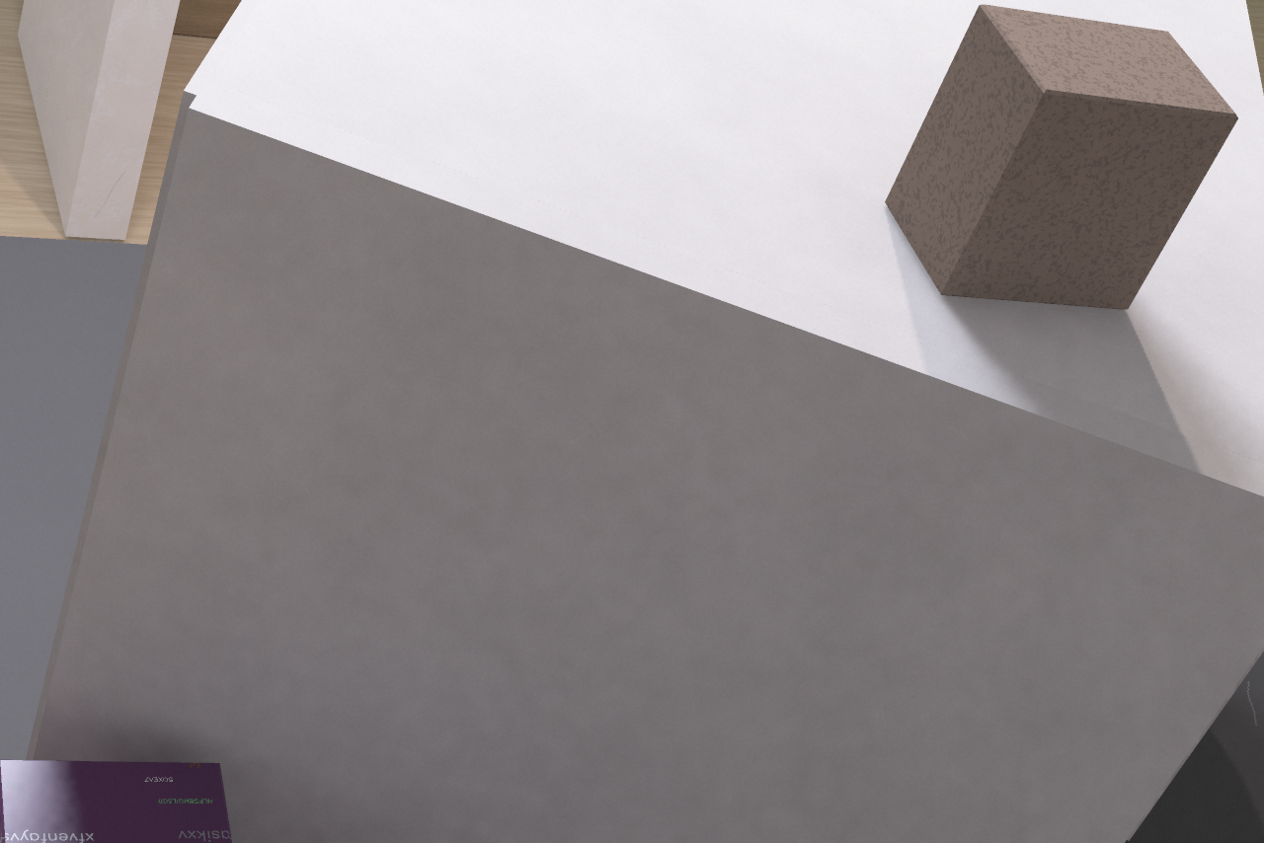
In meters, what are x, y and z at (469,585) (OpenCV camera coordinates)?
(-0.045, 0.046, 0.621)

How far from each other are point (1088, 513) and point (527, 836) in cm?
20.7

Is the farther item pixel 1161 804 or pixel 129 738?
pixel 1161 804

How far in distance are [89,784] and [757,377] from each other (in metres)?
0.232

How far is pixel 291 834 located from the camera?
691mm

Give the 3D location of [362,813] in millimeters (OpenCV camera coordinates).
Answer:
(-82, 120, 681)

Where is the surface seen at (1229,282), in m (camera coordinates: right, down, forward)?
(0.173, -0.040, 0.648)

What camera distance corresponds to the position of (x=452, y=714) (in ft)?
2.136

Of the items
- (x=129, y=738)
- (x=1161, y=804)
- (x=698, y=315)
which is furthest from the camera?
(x=1161, y=804)

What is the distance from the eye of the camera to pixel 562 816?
67.0 cm

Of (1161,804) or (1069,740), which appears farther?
(1161,804)

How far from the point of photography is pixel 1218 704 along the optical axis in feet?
1.997

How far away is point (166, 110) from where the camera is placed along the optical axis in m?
2.538

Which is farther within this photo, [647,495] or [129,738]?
[129,738]

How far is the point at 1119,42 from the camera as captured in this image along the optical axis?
23.14 inches

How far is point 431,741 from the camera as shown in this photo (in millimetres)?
659

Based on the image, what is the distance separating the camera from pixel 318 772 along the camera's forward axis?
673mm

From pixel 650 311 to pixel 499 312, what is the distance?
3.9 centimetres

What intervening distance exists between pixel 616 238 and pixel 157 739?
0.229 meters

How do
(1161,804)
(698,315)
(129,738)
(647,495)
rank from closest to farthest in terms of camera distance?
(698,315)
(647,495)
(129,738)
(1161,804)

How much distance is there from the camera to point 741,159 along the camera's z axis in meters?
0.611

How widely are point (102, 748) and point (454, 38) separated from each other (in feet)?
0.798

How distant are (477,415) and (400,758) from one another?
132mm
